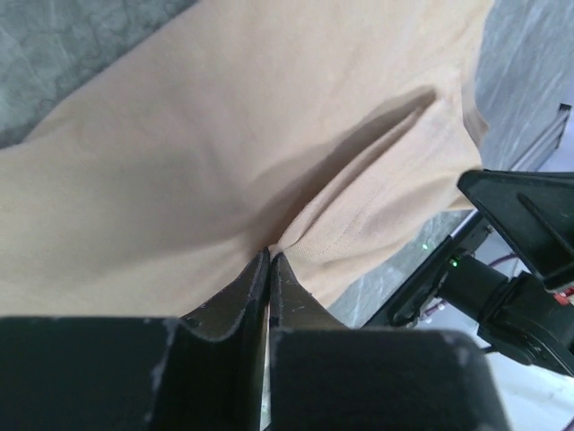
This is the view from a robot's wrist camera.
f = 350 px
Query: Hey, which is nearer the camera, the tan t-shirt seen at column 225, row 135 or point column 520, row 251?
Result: the tan t-shirt seen at column 225, row 135
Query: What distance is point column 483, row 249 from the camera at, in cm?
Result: 49.4 cm
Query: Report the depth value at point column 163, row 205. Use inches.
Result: 5.5 in
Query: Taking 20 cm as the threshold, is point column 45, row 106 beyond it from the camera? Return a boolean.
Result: false
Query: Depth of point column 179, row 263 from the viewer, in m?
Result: 0.160 m
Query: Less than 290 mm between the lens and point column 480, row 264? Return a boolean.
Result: false
